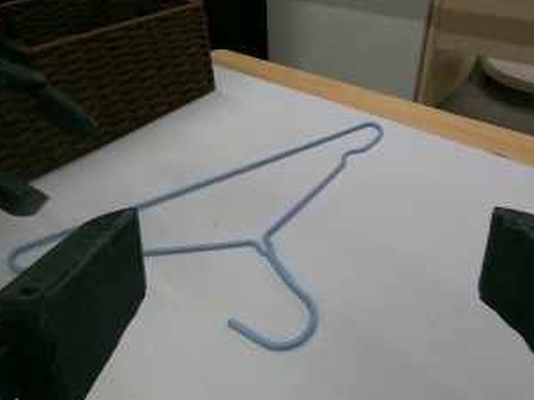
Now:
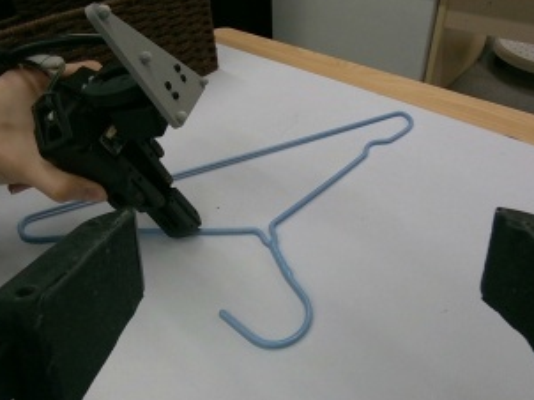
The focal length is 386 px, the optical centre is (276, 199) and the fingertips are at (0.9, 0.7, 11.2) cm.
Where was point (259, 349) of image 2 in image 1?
[266, 351]
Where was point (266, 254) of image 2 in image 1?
[264, 263]
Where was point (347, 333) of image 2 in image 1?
[350, 335]
